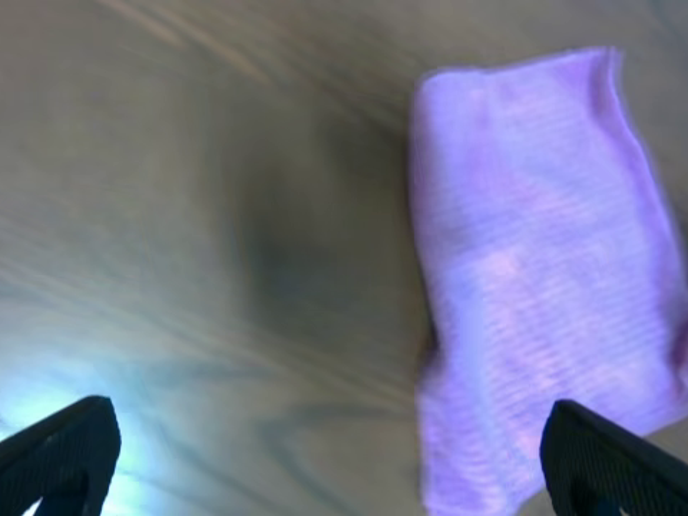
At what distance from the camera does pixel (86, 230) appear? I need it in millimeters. 267
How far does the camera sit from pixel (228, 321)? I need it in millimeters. 286
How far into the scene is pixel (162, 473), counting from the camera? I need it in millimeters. 264
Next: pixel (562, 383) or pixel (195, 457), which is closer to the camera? pixel (195, 457)
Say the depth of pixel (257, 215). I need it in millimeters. 299
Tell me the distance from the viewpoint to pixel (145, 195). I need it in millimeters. 279
